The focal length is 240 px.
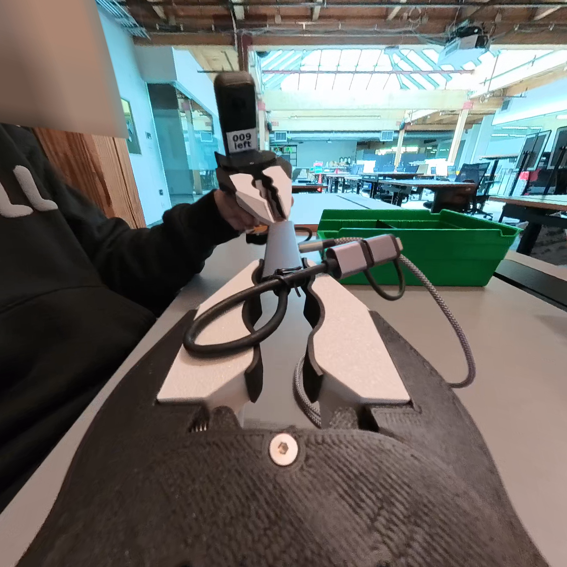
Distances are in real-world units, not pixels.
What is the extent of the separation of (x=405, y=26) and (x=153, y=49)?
4366 millimetres

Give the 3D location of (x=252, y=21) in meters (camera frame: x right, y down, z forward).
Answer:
(-0.516, -4.423, 4.019)

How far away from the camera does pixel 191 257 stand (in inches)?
14.43

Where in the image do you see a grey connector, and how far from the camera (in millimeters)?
(365, 254), 128 millimeters

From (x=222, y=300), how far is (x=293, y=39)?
5.900 meters

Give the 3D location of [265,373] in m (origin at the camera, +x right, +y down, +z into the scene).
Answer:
(-0.018, 0.091, 0.240)

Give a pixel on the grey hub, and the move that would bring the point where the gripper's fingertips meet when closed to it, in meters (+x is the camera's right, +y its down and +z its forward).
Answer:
(280,245), offset (-0.002, -0.009, -0.005)

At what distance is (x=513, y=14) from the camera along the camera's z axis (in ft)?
12.522

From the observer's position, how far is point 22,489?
0.152m

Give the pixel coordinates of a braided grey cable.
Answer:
(452, 319)

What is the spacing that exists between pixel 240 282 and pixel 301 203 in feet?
4.146

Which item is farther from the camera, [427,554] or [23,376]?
[23,376]

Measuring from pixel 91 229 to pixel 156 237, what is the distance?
0.098 m

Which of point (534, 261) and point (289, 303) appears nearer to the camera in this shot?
point (289, 303)

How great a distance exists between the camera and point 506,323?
318mm

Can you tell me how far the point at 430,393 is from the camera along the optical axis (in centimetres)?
6.4

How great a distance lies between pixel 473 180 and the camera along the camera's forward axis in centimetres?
340.0

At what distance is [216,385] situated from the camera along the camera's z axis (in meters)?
0.066

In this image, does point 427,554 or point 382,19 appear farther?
point 382,19

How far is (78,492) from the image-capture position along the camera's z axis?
4.7 centimetres

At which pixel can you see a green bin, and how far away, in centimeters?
(414, 245), 37.8 centimeters
